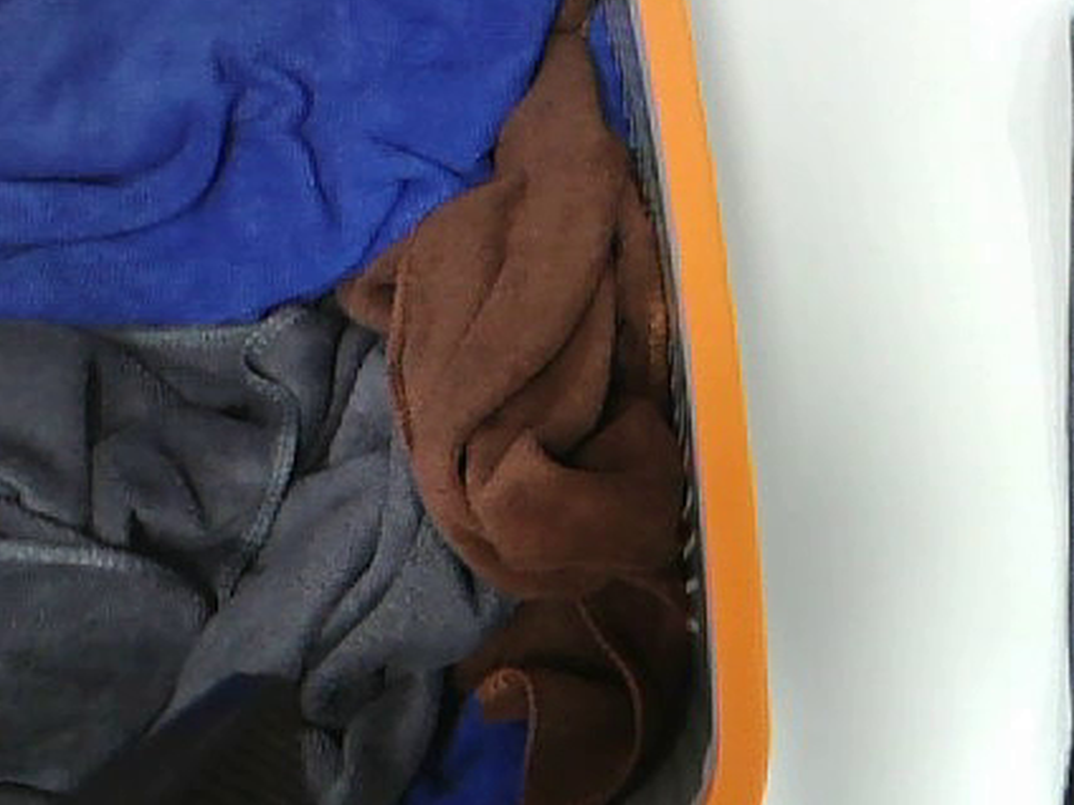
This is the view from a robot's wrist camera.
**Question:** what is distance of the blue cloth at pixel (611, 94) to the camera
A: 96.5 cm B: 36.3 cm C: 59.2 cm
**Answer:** B

